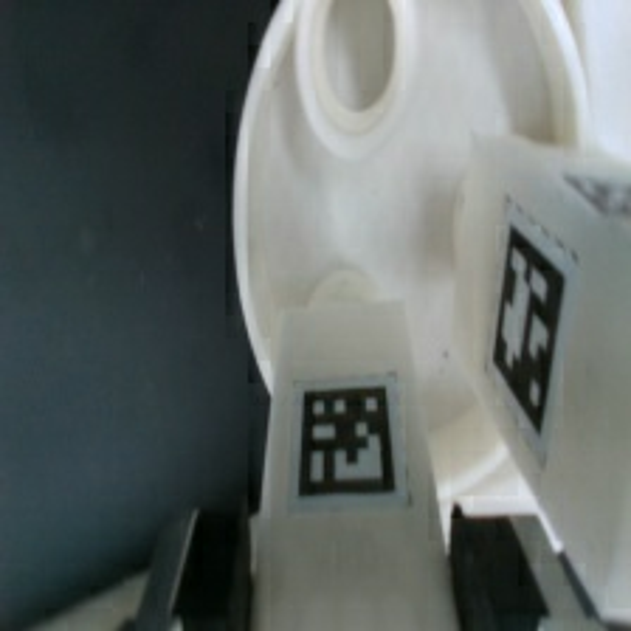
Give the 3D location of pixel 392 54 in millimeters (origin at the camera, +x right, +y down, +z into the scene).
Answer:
(23, -45, 138)

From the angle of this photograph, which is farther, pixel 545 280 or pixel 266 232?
pixel 266 232

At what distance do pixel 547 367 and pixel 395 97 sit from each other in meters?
0.07

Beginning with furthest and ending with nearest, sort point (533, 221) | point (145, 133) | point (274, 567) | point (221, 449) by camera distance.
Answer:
point (221, 449) > point (145, 133) > point (533, 221) > point (274, 567)

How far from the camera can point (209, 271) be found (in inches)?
6.72

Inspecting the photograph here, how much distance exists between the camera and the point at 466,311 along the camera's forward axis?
0.12 metres

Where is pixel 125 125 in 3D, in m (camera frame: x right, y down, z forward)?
(-0.071, -0.038, 0.162)

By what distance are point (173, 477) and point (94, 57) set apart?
0.10 m

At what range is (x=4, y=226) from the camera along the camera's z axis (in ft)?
0.58

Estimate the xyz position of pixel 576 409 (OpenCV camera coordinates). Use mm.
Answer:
(45, 10, 79)

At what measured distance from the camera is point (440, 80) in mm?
138

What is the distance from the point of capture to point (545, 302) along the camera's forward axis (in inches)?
3.52

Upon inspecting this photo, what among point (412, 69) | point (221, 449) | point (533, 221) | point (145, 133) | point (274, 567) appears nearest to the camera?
point (274, 567)

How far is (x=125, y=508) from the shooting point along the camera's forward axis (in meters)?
0.20

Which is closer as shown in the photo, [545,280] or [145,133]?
[545,280]

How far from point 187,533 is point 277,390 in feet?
0.09

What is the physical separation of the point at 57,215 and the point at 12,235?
0.069ft

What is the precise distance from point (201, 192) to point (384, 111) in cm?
6.9

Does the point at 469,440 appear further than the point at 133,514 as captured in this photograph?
No

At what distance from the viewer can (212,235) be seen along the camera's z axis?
0.17m

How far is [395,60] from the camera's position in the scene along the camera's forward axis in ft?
0.46

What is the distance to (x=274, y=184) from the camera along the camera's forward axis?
0.490 ft
